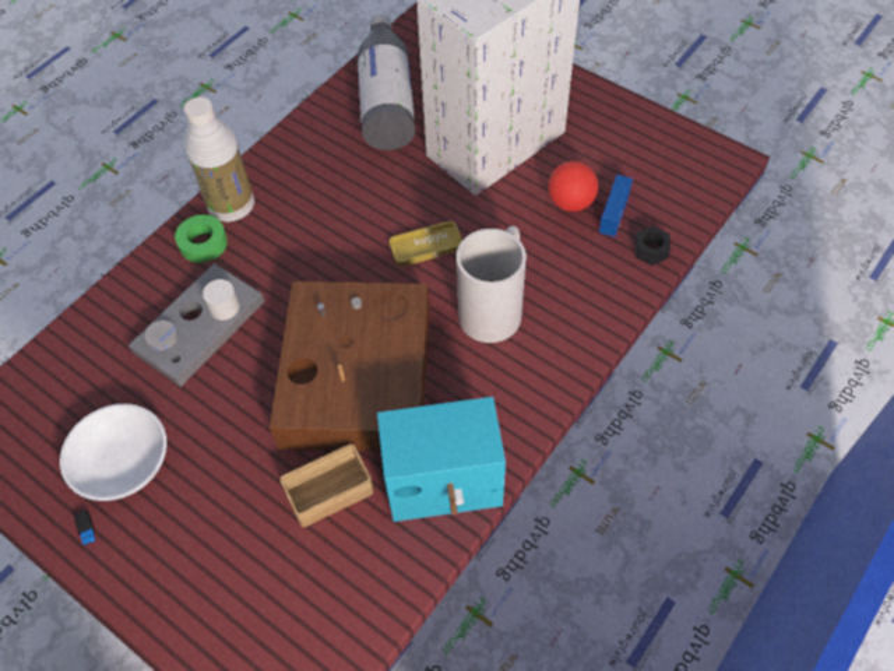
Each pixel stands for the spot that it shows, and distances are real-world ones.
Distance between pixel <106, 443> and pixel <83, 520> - 0.088 m
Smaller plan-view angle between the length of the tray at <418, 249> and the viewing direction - 74 deg
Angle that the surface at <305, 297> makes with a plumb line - 90 deg
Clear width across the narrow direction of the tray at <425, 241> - 0.036 m
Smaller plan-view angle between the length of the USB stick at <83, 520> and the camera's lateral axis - 65 deg
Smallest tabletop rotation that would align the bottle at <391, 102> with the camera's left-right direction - 85 deg
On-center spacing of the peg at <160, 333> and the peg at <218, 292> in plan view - 0.076 m
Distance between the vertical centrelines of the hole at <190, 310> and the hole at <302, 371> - 0.174 m
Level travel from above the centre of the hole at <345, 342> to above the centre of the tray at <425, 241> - 0.185 m
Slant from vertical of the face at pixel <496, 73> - 0 deg
